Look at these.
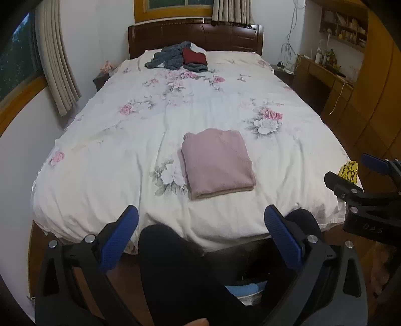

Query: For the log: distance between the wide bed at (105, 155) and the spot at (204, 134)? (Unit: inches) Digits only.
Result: 16.3
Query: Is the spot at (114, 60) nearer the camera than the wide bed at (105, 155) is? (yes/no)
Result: No.
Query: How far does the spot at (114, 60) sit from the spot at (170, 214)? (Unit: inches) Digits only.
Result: 88.8
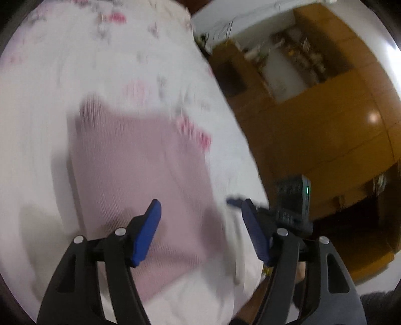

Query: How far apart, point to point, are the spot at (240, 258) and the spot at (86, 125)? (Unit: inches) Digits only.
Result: 15.0
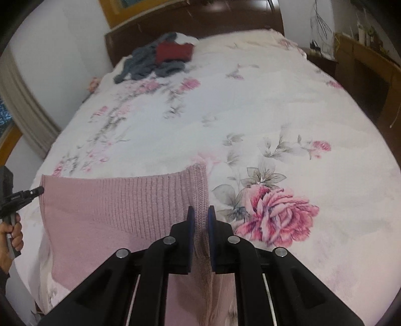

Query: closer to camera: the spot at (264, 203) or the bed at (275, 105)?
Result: spot at (264, 203)
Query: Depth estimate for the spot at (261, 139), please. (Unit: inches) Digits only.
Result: 11.8
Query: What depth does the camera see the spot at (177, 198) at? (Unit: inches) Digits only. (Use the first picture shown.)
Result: 18.2
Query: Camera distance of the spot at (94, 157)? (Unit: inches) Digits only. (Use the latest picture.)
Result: 18.0
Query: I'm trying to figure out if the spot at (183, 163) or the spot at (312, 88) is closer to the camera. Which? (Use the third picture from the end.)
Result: spot at (183, 163)
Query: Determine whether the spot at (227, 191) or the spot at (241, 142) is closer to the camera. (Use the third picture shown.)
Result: spot at (227, 191)
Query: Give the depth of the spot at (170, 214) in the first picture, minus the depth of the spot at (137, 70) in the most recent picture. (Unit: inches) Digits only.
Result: -14.0
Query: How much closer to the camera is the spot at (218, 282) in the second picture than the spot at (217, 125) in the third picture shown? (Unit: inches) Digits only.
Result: 5.9
